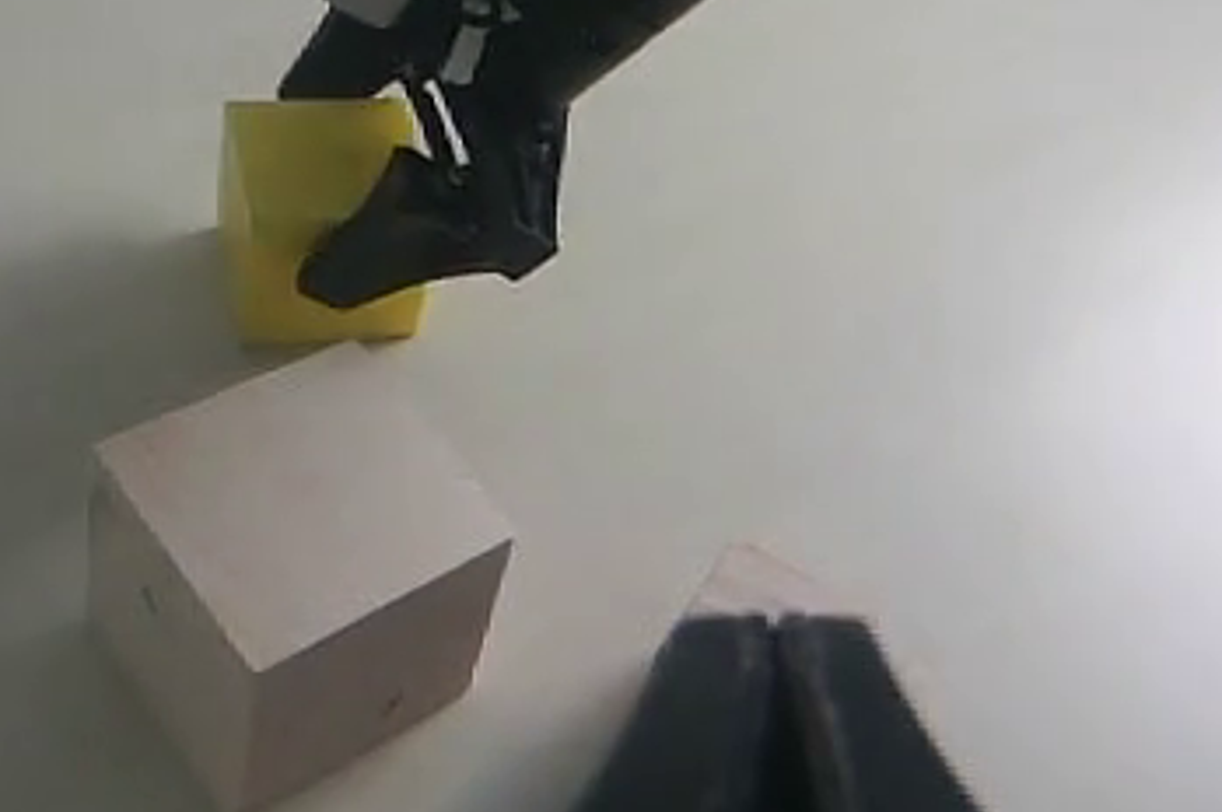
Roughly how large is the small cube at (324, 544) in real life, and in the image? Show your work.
True size: about 10.7 cm
Edges: (125, 660), (465, 464)
Apparent size = sqrt((465 - 125)^2 + (660 - 464)^2) = 392 px
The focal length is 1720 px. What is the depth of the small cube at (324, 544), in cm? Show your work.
Depth = focal length * true size / apparent size = 1720 * 10.7 / 392 = 46.9 cm
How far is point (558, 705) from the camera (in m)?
0.516
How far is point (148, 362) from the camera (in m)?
0.564
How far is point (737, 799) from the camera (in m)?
0.090
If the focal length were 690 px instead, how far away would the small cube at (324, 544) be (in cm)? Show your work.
Depth = focal length * true size / apparent size = 690 * 10.7 / 392 = 18.8 cm
